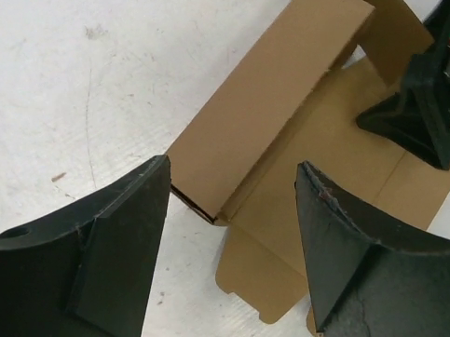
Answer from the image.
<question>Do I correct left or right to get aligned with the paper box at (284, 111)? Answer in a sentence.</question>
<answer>For the paper box at (284, 111), it's right.</answer>
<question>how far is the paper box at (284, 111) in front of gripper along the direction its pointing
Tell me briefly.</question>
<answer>6.7 centimetres from the fingertips.</answer>
